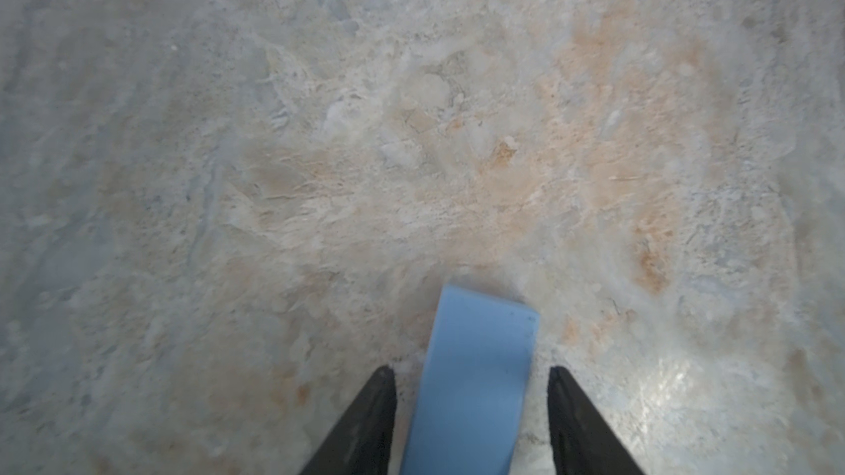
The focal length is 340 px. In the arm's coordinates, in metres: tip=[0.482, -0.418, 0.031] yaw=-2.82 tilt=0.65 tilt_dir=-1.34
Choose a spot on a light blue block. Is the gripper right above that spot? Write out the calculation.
Light blue block: at (482, 329)
Where the gripper would land: (473, 379)
Offset right in the image ~ 0.003 m
Offset up in the image ~ 0.014 m
Image right, in the arm's axes = (cos(yaw), sin(yaw)) = (cos(-2.82), sin(-2.82)) = (-0.949, -0.316)
Image up, in the arm's axes = (-sin(yaw), cos(yaw)) = (0.316, -0.949)
Move = offset right * image right + offset up * image up = 0.003 * (-0.949, -0.316) + 0.014 * (0.316, -0.949) = (0.002, -0.014) m
Target = tip + move = (0.482, -0.418) + (0.002, -0.014) = (0.484, -0.432) m
Distance to move = sqrt(0.002**2 + (-0.014)**2) = 0.014 m
Lined up (within 0.02 m)? 0.014 < 0.02, so yes
